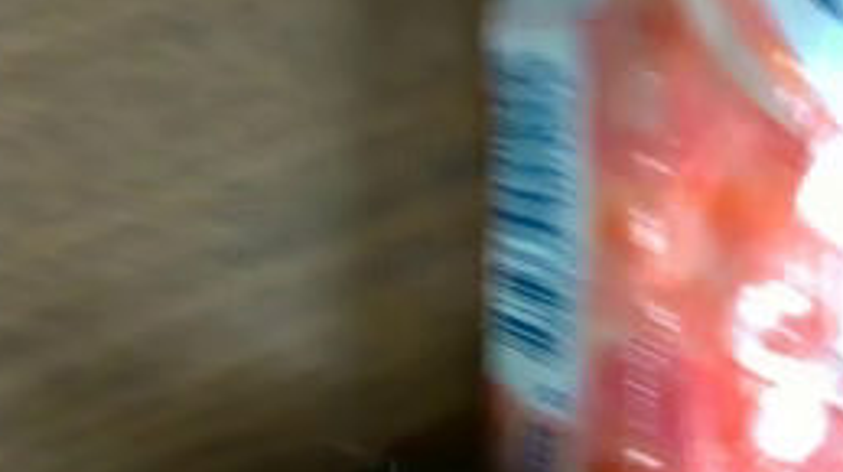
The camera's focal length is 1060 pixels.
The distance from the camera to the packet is eight centimetres.
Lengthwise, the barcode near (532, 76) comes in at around three centimetres.
